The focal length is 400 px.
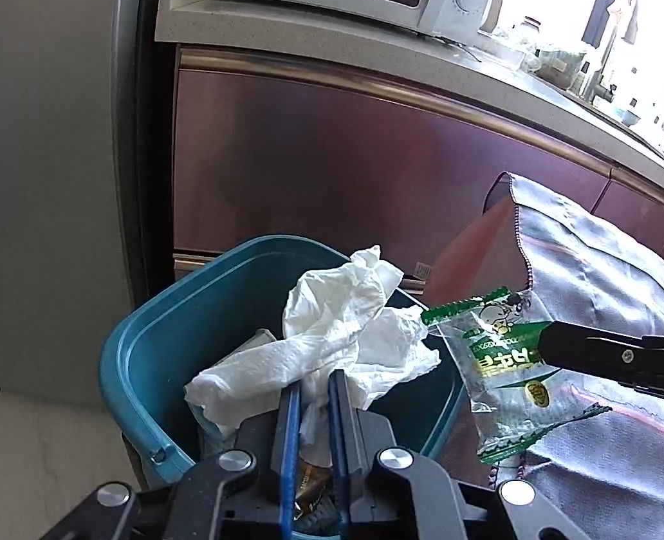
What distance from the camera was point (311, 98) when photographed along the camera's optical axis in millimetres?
451

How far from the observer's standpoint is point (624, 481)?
13.9cm

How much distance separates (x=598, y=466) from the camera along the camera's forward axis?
0.144 metres

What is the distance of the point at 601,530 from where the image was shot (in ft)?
0.391

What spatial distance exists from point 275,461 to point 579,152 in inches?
25.95

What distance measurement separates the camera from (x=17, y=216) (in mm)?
388

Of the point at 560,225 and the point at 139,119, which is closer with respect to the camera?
the point at 560,225

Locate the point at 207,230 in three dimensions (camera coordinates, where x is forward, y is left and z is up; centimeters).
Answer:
(56.8, 18.5, 6.0)

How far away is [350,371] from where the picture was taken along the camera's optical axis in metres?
0.119

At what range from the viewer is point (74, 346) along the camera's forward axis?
1.857ft

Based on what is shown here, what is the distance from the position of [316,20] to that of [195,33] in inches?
6.20

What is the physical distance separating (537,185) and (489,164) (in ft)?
0.572

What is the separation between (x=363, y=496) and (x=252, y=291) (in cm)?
24.4

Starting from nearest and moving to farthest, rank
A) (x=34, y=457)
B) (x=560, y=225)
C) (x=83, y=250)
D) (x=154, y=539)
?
1. (x=154, y=539)
2. (x=560, y=225)
3. (x=83, y=250)
4. (x=34, y=457)

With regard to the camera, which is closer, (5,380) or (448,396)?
(448,396)

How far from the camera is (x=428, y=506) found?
0.061 meters

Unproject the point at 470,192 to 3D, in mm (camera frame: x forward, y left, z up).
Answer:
(566, -209, 118)

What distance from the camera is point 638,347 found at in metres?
0.114

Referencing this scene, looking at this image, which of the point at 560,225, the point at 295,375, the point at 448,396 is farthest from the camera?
the point at 560,225

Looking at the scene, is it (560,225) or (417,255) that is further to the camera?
(417,255)

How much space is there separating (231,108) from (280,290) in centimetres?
26.9

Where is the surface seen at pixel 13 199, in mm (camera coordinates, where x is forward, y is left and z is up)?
(373, 396, 93)

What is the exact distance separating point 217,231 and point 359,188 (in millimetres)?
217
